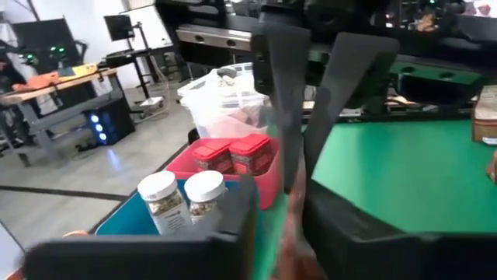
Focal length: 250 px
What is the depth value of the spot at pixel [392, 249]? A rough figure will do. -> Roughly 2 inches from the viewpoint.
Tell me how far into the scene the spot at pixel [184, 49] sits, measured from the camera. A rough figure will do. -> Looks like 6 inches.
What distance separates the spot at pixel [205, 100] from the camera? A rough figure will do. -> That's 19 inches.
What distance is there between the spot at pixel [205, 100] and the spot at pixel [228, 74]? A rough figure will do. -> 4 inches
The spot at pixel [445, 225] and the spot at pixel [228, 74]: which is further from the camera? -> The spot at pixel [228, 74] lies farther out.
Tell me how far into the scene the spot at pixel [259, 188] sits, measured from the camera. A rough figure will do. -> Around 14 inches.
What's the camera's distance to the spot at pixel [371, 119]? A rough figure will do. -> Maybe 25 inches.
